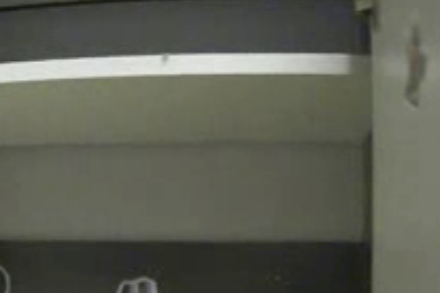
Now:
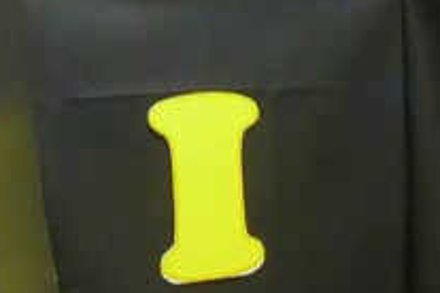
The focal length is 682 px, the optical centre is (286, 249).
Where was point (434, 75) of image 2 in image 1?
out of view
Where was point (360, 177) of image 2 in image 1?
out of view
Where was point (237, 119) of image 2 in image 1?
out of view
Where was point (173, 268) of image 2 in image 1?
out of view
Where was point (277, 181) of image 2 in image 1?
out of view
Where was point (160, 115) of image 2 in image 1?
out of view
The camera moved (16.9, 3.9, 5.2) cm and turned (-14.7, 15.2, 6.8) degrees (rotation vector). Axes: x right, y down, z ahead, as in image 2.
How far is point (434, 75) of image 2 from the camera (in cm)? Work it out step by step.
In image 1: out of view, so can't triangulate
Depth by eye: about 109.2 cm
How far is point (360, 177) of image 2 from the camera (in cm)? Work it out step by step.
In image 1: out of view, so can't triangulate
Depth by eye: about 117.6 cm
